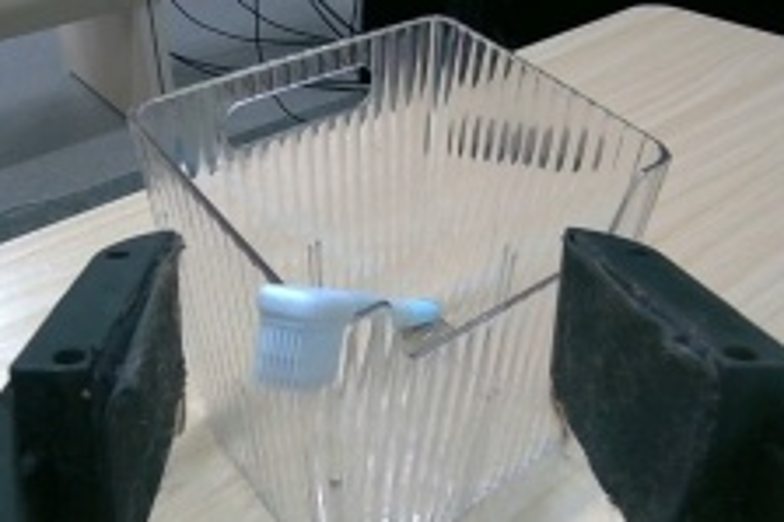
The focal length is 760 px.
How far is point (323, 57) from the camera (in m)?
0.22
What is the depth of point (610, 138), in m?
0.20
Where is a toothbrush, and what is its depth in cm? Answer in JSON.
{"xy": [309, 313], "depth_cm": 11.5}
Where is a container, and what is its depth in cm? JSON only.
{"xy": [386, 166], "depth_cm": 25.6}
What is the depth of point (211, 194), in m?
0.22
